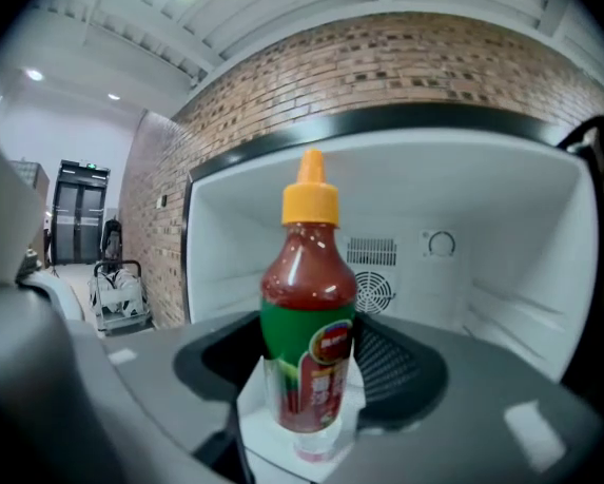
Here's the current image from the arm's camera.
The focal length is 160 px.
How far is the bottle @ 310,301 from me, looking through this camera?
6.7 centimetres
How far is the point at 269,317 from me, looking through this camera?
7.4 centimetres
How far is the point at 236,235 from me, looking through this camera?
22.3 centimetres
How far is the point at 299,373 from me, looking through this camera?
7.0 centimetres
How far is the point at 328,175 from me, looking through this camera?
12.0 centimetres
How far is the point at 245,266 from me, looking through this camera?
23.9 centimetres
